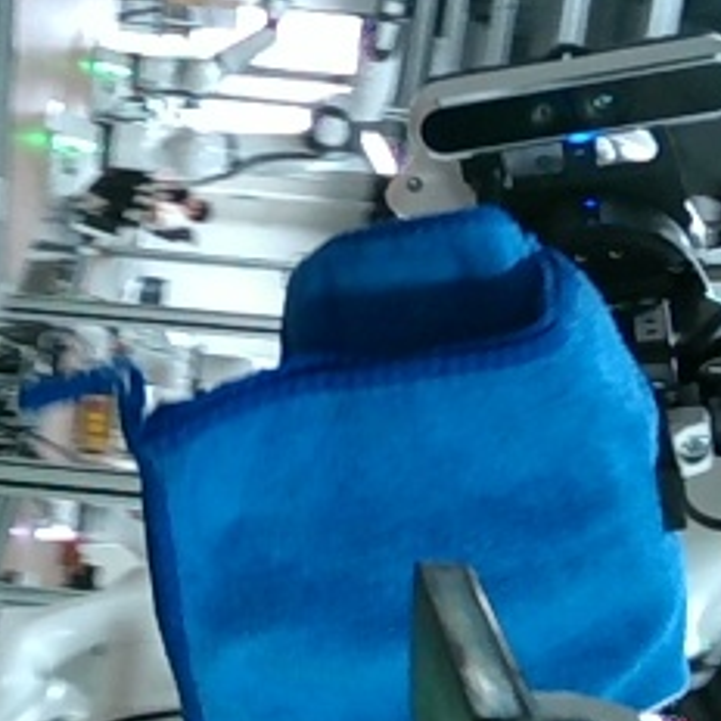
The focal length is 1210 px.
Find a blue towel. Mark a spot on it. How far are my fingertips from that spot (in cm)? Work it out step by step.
Where the fingertips would meet: pixel (123, 652), depth ≈ 16.4 cm
Blue towel: pixel (455, 408), depth ≈ 23.7 cm
Ahead = object depth - fingertip depth = 23.7 - 16.4 = 7.3 cm
Right of the fingertips ≈ 6.1 cm
Down from the fingertips ≈ -2.0 cm
Distance = √(ahead² + right² + down²) = √(7.3² + 6.1² + (-2.0)²) = 9.7 cm
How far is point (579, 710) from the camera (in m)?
0.130
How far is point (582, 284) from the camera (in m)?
0.246
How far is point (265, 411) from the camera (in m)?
0.245
